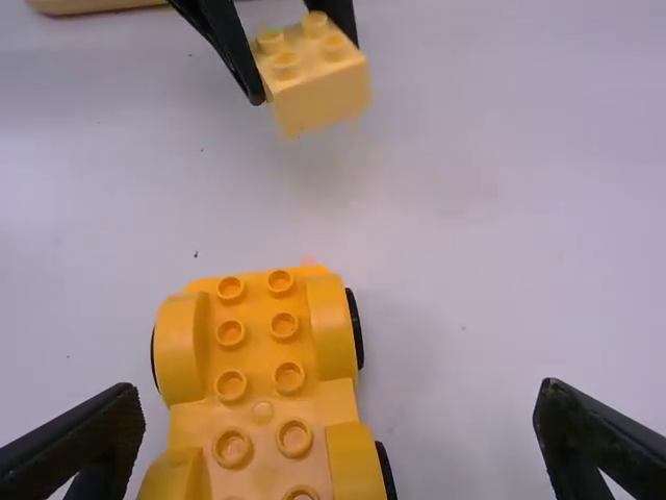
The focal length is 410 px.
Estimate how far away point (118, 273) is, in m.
0.165
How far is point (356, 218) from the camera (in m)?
0.180
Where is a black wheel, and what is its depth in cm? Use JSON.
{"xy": [348, 291], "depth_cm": 12.9}
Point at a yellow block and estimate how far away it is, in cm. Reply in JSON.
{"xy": [315, 75], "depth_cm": 13.0}
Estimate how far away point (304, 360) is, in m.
0.119
